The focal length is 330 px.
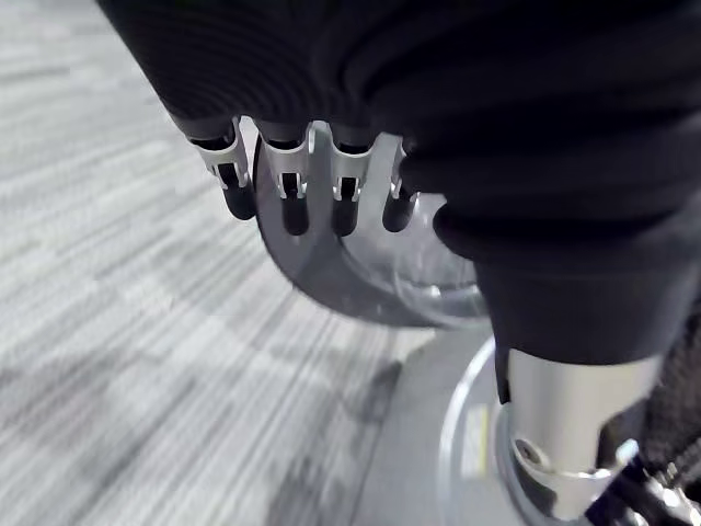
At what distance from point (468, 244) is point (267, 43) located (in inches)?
2.27

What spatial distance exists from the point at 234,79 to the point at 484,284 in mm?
75

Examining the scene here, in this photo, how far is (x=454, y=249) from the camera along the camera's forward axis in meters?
0.071

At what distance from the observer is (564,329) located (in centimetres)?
6.6

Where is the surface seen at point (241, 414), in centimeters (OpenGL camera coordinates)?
(-21.0, -25.1, -59.4)

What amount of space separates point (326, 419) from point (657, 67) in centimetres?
70.9

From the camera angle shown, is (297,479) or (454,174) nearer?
(454,174)

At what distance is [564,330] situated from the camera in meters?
0.066

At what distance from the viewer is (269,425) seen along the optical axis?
23.88 inches

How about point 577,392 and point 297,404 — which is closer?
point 577,392

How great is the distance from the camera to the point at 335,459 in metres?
0.628

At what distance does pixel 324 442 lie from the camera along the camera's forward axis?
63.8 cm

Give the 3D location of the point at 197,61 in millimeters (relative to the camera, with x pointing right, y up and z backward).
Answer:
(-36, 47, -73)

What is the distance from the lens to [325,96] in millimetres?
81

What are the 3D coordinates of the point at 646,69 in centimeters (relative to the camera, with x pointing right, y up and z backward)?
(3.6, 2.6, -4.2)

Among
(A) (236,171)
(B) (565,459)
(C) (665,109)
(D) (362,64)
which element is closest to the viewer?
(C) (665,109)

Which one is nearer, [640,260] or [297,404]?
[640,260]

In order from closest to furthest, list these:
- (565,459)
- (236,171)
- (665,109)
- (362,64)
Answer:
(665,109) < (362,64) < (565,459) < (236,171)

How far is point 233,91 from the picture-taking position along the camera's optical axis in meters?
0.083

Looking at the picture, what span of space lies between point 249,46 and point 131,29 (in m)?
0.023

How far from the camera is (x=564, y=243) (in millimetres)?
52

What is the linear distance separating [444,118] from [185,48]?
0.056 metres
